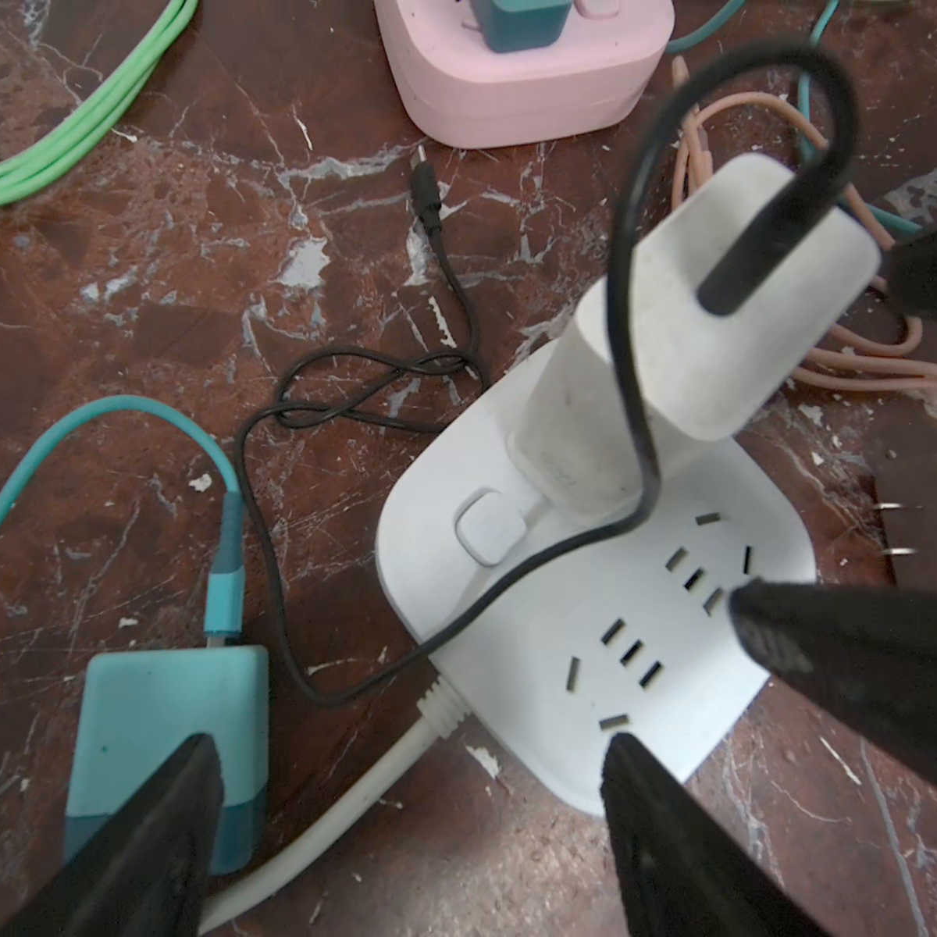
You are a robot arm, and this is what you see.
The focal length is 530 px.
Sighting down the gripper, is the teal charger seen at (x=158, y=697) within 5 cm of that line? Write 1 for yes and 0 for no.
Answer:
0
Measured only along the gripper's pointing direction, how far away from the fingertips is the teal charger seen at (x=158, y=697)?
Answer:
2.7 cm
